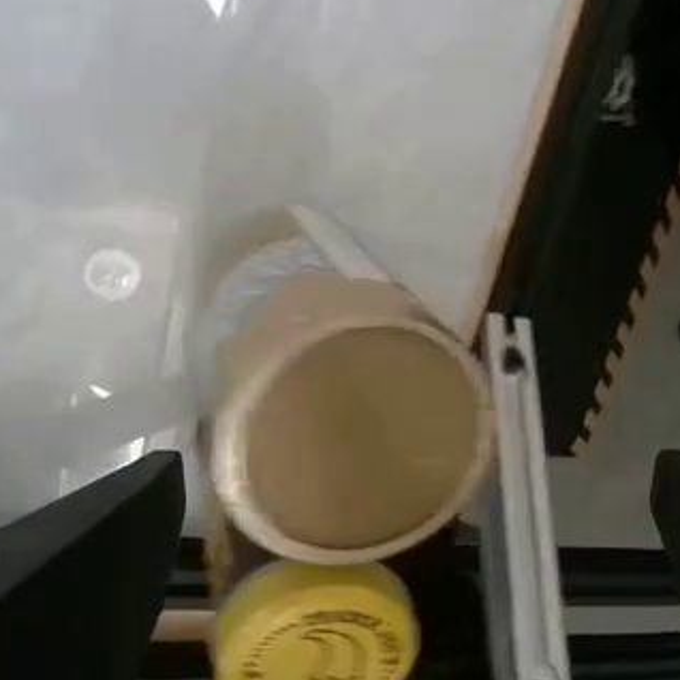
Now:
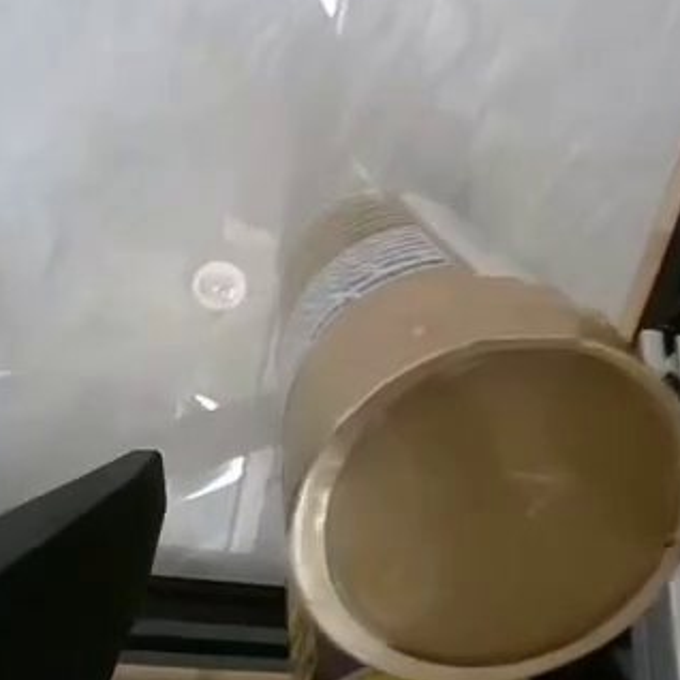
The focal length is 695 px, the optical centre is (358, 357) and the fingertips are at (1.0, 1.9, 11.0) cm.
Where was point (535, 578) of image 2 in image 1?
[386, 485]
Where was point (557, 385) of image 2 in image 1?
[392, 354]
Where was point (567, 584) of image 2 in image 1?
[408, 488]
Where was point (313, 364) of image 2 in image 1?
[229, 346]
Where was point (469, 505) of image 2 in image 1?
[340, 439]
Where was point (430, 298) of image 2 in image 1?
[312, 294]
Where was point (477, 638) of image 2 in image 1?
[348, 530]
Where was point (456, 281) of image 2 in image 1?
[330, 281]
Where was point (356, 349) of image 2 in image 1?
[258, 334]
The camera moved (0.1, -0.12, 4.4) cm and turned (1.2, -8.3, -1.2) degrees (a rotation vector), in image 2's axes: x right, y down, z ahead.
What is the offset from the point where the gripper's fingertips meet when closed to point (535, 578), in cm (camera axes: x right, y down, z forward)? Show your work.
Same point in image 1: (386, 485)
Lens distortion: small
Without the rotation = (386, 485) rotated by (-1.2, 8.3, 1.2) degrees = (486, 504)
Parallax in y = 504 - 578 = -74 px
Pixels from centre = 504 - 357 = 147 px
Depth = (focal length * move down - pixels from centre * move ahead) / parallax = (695 * (-0.12) - 147 * 4.4) / (-74) = (-83.4 - 646.8) / (-74) = -730.2 / (-74) = 9.9 cm
Right of the camera = (x - centre x) * depth / focal length = (535 - 358) * 9.9 / 695 = 2.5 cm
Down from the camera = (y - centre y) * depth / focal length = (578 - 357) * 9.9 / 695 = 3.1 cm
From the fingertips = (right, down, depth) - fingertips = (2.5, 3.1, 9.9) - (1.0, 1.9, 11.0) = (1.5, 1.2, -1.1) cm
Between the fingers? yes
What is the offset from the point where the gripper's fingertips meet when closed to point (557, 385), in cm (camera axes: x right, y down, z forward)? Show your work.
Same point in image 1: (392, 354)
Lens distortion: small
Without the rotation = (392, 354) rotated by (-1.2, 8.3, 1.2) degrees = (494, 370)
Parallax in x = 494 - 557 = -63 px
Pixels from centre = 494 - 358 = 136 px
Depth = (focal length * move right - pixels from centre * move ahead) / parallax = (695 * 0.1 - 136 * 4.4) / (-63) = (69.5 - 598.4) / (-63) = -528.9 / (-63) = 8.4 cm
Right of the camera = (x - centre x) * depth / focal length = (557 - 358) * 8.4 / 695 = 2.4 cm
Down from the camera = (y - centre y) * depth / focal length = (385 - 357) * 8.4 / 695 = 0.3 cm
From the fingertips = (right, down, depth) - fingertips = (2.4, 0.3, 8.4) - (1.0, 1.9, 11.0) = (1.4, -1.6, -2.6) cm
Between the fingers? no
